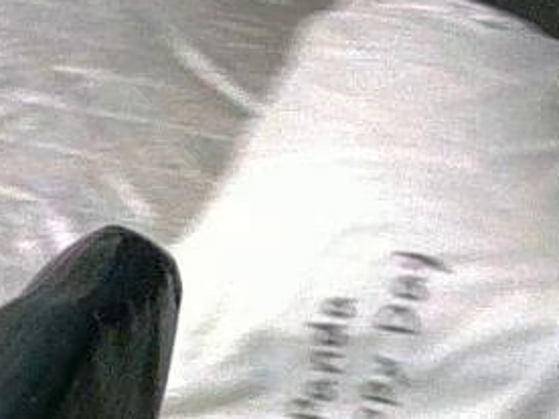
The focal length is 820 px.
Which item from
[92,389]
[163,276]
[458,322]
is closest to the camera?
[92,389]

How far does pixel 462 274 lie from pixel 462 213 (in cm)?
5.1

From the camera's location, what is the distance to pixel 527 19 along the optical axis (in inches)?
40.60

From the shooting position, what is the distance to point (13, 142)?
0.908 metres

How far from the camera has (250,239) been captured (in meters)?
0.590

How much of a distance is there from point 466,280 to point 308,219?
0.392 feet

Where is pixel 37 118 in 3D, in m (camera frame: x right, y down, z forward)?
(-0.264, -0.100, 0.960)

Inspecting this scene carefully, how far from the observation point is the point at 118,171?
34.36 inches

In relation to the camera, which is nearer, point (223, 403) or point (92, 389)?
point (92, 389)

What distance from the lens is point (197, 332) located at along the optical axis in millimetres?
560

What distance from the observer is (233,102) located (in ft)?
3.370

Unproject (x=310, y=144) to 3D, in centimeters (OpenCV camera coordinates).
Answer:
(2.6, -5.0, 64.9)

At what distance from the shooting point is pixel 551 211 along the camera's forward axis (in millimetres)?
589

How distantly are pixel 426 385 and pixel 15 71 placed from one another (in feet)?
2.379

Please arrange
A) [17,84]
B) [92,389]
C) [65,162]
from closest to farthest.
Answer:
1. [92,389]
2. [65,162]
3. [17,84]

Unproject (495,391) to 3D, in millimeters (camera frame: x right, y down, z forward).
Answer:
(140, 119, 522)

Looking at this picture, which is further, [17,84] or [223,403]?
[17,84]

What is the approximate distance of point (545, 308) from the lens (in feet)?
1.737

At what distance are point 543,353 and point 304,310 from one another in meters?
0.159

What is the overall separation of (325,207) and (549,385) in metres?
0.197

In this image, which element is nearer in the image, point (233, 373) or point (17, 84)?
point (233, 373)

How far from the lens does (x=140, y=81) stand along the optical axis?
3.469 feet

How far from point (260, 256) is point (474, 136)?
7.90 inches
